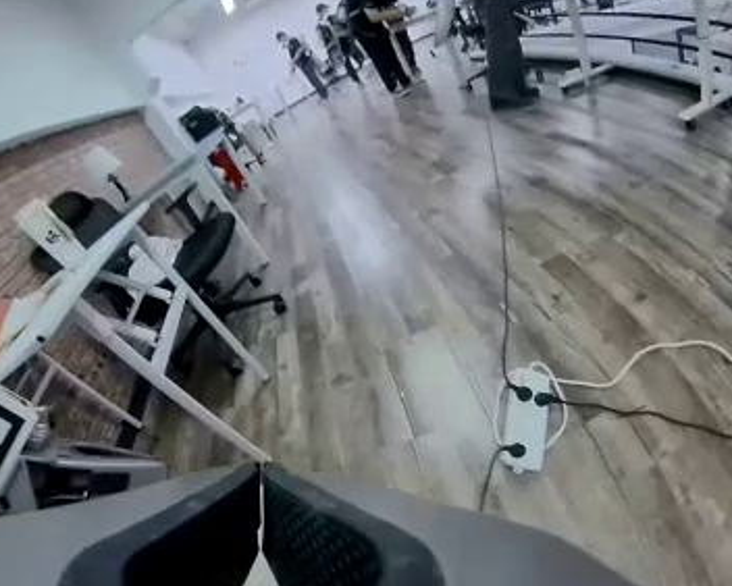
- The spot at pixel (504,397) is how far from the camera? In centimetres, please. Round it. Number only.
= 82
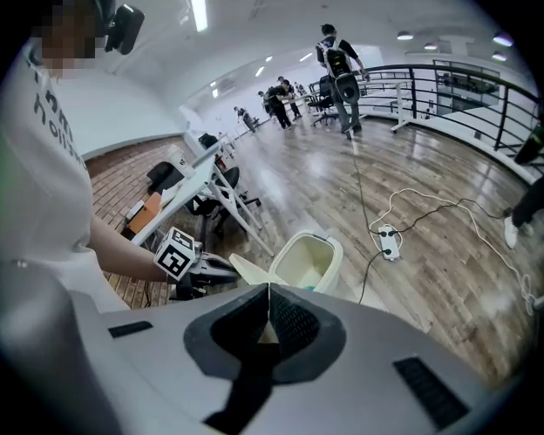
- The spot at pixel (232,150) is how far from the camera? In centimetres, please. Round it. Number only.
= 450
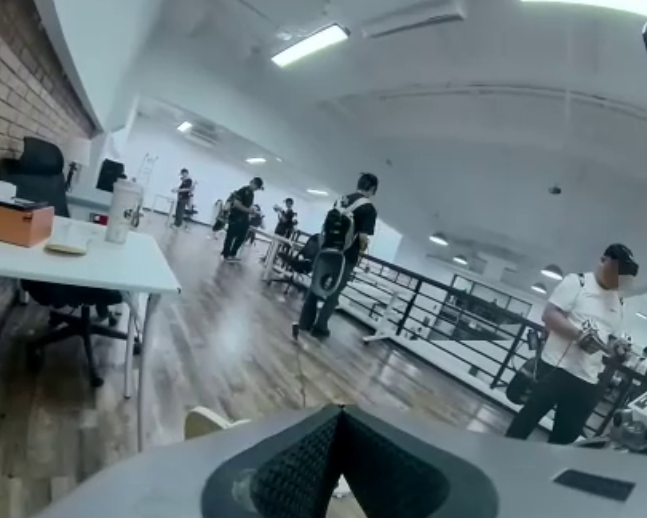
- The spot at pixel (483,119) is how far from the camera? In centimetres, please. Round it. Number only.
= 277
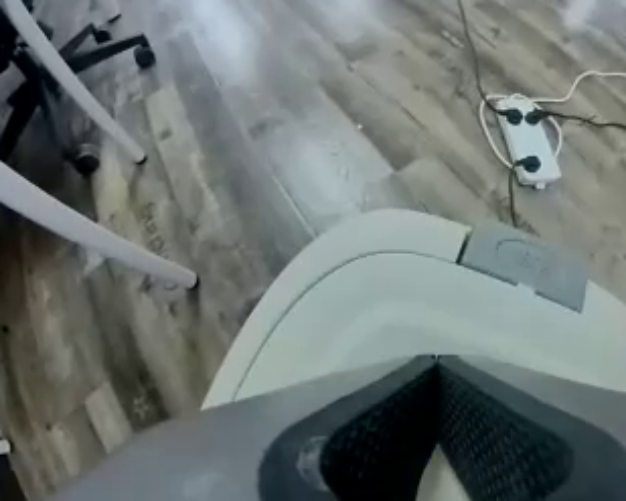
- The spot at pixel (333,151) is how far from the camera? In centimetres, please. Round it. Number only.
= 63
